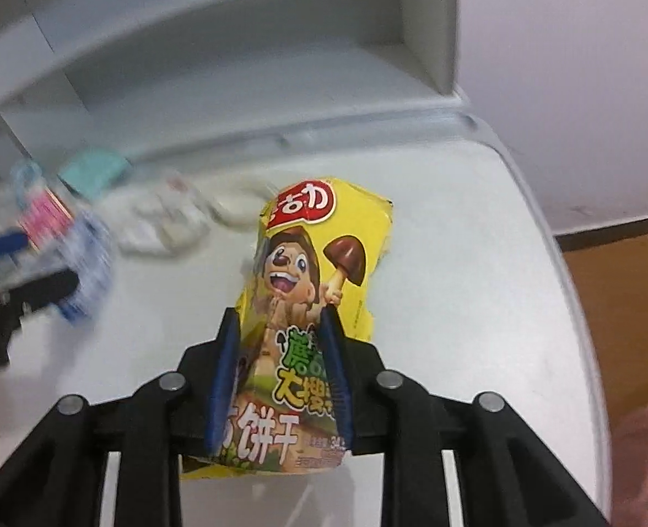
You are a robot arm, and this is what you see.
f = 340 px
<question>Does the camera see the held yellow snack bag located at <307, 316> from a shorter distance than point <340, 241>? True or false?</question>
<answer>True</answer>
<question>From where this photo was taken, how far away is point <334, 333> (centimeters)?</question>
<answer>~10.0 centimeters</answer>
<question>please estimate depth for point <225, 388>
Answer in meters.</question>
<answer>~0.078 meters</answer>
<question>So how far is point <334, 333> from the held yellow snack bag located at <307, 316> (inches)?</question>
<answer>~0.8 inches</answer>
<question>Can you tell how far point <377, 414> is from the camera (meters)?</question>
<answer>~0.071 meters</answer>
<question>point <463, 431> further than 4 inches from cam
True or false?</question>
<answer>False</answer>
